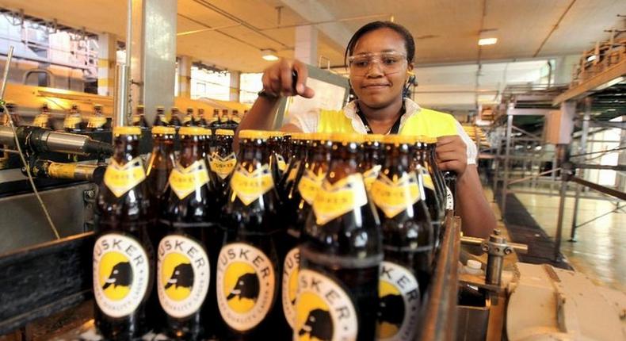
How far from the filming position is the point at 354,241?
475 millimetres

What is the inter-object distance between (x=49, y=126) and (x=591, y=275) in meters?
4.84

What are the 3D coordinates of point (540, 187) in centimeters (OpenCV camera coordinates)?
(599, 45, 968)

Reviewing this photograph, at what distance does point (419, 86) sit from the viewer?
12.3 m

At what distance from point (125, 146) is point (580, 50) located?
11.1 m

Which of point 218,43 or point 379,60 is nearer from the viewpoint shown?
point 379,60

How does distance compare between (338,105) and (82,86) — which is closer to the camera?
(338,105)

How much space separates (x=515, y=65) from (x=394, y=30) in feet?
37.9

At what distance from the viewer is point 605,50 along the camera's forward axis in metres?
3.52

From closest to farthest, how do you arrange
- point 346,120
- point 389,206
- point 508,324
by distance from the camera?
point 389,206, point 508,324, point 346,120

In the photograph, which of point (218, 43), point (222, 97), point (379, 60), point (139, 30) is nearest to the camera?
point (379, 60)

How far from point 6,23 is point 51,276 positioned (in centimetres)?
1050

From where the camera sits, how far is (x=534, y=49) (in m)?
8.89

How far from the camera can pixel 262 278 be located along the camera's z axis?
576 millimetres

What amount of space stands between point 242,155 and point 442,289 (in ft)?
1.23

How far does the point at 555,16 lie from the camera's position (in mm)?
6543

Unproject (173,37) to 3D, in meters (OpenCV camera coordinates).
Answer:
(-1.39, -1.32, 3.65)

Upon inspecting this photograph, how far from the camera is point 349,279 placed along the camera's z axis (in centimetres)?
47

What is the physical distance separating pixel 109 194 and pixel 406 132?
4.00 feet

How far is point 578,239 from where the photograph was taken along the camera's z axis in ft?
16.5

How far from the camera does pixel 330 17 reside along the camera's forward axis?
7094mm

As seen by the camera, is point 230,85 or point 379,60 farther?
point 230,85

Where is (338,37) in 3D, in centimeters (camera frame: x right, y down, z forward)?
(55, -283, 781)
